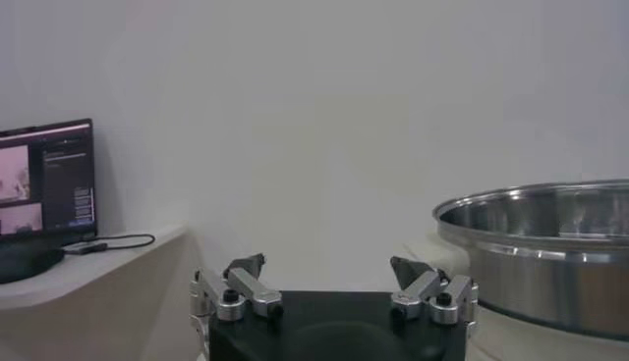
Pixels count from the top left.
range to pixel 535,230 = 456mm.
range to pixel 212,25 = 679mm.
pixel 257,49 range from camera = 673mm.
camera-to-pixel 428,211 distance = 658mm.
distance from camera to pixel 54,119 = 725mm.
